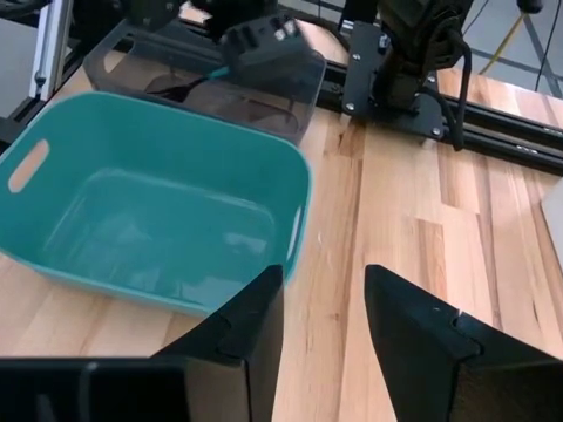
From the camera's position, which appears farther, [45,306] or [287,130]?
[287,130]

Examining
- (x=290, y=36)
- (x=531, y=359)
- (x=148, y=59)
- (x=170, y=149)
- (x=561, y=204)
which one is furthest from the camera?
(x=148, y=59)

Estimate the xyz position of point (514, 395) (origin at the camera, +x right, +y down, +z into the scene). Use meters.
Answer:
(0.030, 0.024, 0.047)

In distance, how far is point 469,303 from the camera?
347mm

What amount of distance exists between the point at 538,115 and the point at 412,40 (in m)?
0.304

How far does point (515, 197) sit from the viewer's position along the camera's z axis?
17.27 inches

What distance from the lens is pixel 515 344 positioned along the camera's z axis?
6.2cm

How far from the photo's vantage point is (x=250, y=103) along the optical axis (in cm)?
44.8

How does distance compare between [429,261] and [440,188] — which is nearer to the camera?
[429,261]

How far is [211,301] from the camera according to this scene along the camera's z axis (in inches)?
11.95

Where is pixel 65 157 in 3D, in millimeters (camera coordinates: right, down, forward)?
(-175, -43, 311)

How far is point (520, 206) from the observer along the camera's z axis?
431 mm

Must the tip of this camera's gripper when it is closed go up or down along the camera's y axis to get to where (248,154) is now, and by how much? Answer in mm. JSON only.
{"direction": "up", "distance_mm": 67}

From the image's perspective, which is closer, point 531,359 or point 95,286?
point 531,359

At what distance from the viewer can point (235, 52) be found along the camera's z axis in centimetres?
24.2

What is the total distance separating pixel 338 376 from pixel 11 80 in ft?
5.723

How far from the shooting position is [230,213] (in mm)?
353

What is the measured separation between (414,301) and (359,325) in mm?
251

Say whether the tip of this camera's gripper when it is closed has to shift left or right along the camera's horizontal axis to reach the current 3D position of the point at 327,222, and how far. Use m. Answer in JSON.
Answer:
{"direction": "right", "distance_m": 0.032}

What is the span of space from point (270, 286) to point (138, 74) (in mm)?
424

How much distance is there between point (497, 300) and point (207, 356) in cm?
37.4

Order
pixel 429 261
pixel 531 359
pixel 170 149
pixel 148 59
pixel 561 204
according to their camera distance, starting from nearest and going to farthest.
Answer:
pixel 531 359 < pixel 170 149 < pixel 429 261 < pixel 561 204 < pixel 148 59

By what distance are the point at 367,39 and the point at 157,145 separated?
1.156 ft

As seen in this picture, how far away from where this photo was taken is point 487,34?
8.159 feet

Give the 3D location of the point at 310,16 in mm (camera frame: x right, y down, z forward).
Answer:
(44, -294, 572)

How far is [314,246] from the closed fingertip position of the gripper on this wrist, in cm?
24.5

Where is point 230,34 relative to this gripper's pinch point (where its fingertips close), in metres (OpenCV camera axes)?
(-0.047, -0.133, 0.138)
